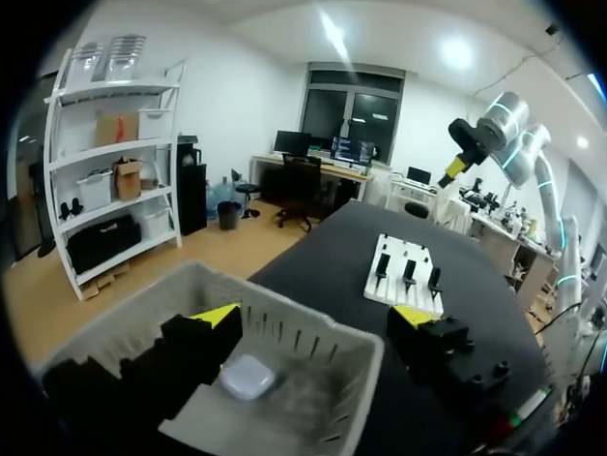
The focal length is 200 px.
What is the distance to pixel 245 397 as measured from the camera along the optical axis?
0.484 ft

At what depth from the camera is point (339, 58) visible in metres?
2.335

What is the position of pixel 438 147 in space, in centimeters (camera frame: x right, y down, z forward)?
(195.1, -119.6, 233.1)

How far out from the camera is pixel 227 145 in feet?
7.660

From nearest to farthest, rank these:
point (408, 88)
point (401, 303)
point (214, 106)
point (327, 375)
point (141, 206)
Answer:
point (327, 375)
point (401, 303)
point (141, 206)
point (214, 106)
point (408, 88)

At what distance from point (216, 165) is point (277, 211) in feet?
3.576

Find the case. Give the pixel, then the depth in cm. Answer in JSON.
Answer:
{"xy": [248, 375], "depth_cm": 16.7}

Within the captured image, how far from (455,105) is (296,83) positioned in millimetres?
2676

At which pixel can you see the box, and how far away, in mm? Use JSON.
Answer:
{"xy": [315, 338], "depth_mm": 181}

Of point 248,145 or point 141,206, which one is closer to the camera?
point 141,206

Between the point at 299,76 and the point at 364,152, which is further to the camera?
the point at 299,76

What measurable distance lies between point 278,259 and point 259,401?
27.9cm

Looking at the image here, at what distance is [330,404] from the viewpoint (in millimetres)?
152

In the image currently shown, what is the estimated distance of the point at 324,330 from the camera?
0.573ft

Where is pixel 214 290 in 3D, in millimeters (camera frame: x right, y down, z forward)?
(-110, 76, 224)

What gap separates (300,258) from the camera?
0.416m

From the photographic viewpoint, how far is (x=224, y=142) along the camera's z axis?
2.276 metres

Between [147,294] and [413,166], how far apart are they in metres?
3.177

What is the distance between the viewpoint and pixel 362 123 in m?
2.852
